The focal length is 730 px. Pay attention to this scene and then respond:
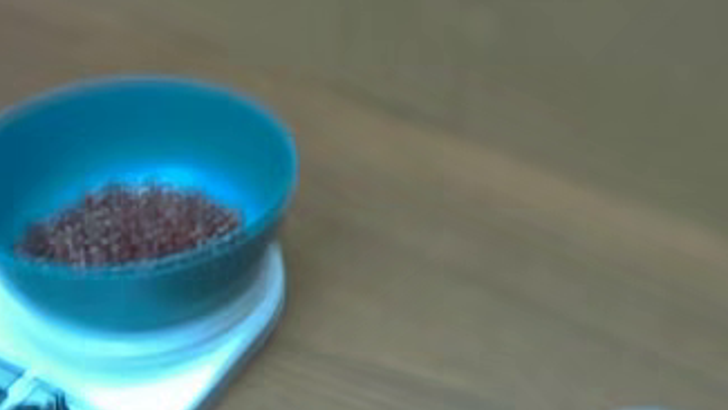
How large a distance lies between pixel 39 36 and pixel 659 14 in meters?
0.564

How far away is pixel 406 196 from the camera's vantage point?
568mm

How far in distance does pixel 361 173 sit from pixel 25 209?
245 mm

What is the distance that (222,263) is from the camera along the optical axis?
358 millimetres

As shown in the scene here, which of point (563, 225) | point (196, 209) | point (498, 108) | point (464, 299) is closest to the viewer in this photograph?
point (196, 209)

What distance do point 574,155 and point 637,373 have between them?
0.681ft

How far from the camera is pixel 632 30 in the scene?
1.686 feet

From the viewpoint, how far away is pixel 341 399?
16.22 inches

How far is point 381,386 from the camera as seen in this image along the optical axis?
0.421 meters

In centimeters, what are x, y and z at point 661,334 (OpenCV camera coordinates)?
(19.9, 8.6, 46.9)

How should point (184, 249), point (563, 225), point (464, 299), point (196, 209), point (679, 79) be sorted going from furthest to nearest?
point (563, 225), point (679, 79), point (464, 299), point (196, 209), point (184, 249)

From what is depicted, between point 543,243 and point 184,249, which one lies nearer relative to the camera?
point 184,249

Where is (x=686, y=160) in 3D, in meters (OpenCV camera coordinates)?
(0.251, -0.035, 0.542)

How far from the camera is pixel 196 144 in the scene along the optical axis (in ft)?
1.540

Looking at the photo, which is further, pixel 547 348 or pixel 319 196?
pixel 319 196

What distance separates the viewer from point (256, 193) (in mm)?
455

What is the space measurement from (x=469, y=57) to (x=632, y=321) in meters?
0.251

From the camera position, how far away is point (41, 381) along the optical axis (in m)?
0.382

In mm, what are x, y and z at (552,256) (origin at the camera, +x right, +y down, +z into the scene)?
(138, 37, 523)

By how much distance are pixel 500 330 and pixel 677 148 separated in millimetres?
213

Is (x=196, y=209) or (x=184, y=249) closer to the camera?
(x=184, y=249)

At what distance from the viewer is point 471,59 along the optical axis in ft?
1.952

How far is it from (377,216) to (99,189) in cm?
19.0
